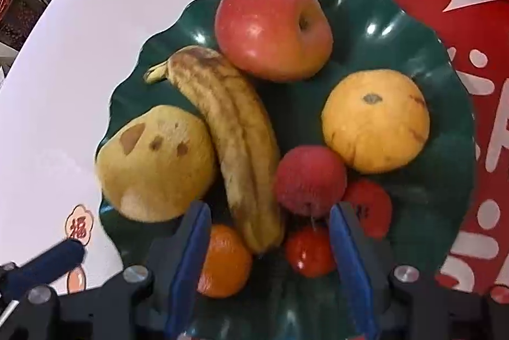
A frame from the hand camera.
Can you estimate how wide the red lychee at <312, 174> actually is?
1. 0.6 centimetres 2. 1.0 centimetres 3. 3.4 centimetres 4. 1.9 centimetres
3

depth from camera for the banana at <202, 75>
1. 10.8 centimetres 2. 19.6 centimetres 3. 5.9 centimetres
2

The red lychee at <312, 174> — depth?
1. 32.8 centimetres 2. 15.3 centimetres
2

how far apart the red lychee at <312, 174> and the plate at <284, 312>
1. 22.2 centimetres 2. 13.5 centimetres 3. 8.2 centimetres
3

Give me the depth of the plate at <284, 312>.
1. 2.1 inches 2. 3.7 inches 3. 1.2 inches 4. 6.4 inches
4

